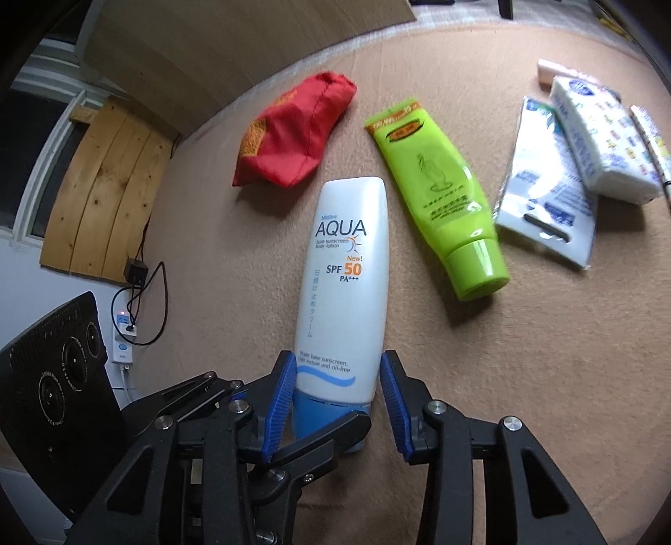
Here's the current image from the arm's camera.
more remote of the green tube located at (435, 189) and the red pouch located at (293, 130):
The red pouch
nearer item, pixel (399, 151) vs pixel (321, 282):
Pixel (321, 282)
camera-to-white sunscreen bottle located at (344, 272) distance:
5.0 inches
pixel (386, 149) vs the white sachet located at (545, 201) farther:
Pixel (386, 149)
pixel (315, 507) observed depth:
6.0 inches
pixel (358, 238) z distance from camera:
5.1 inches
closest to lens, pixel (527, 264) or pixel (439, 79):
Pixel (527, 264)
